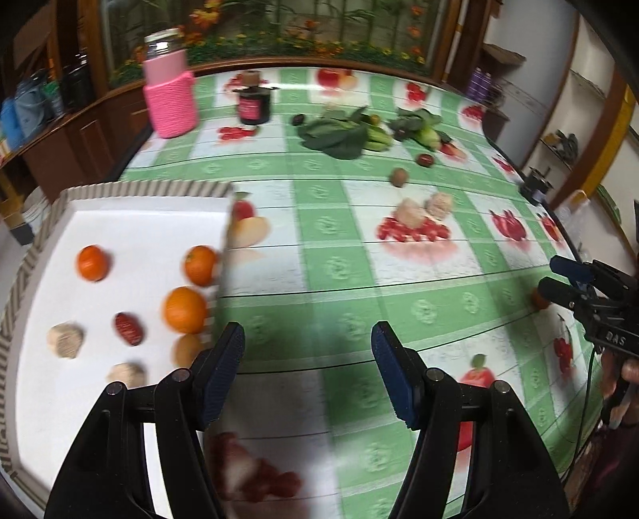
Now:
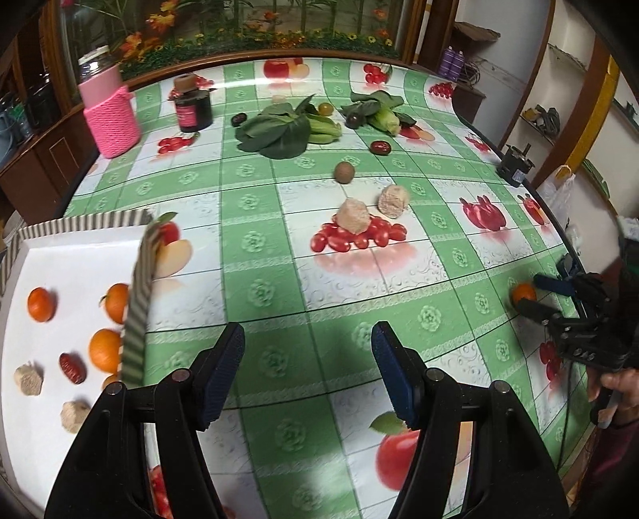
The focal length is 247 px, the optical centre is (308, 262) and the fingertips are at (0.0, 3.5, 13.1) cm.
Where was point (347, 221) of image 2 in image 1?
[406, 216]
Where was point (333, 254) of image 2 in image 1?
[395, 243]
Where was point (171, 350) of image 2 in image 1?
[249, 314]
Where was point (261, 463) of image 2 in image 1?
[336, 422]
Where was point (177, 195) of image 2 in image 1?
[248, 178]
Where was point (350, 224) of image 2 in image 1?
[409, 220]
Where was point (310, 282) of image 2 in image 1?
[378, 263]
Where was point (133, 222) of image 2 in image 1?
[212, 193]
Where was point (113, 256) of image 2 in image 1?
[184, 224]
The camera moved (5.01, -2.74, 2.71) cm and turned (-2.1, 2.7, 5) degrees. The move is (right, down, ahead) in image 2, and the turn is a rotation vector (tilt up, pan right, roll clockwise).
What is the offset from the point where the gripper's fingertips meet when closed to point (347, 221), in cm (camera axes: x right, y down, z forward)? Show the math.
In image 1: (406, 216)
Lens distortion: too large to triangulate
Depth by eye ≈ 21.1 cm
Right of the camera = (x - centre x) · depth / focal length = (347 - 308) · 21.1 / 247 = 3.3 cm
Down from the camera = (y - centre y) · depth / focal length = (221 - 262) · 21.1 / 247 = -3.5 cm
Offset = (right, down, depth) - fingertips = (3.3, -3.5, 21.1) - (0.0, 3.5, 13.1) = (3.3, -7.0, 8.0) cm
Between the fingers? no
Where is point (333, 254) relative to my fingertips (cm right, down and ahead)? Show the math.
In image 1: (395, 243)
Lens distortion: too large to triangulate
Depth by eye ≈ 20.4 cm
Right of the camera = (x - centre x) · depth / focal length = (333 - 308) · 20.4 / 247 = 2.1 cm
Down from the camera = (y - centre y) · depth / focal length = (254 - 262) · 20.4 / 247 = -0.7 cm
Offset = (right, down, depth) - fingertips = (2.1, -0.7, 20.4) - (0.0, 3.5, 13.1) = (2.1, -4.2, 7.3) cm
Between the fingers? no
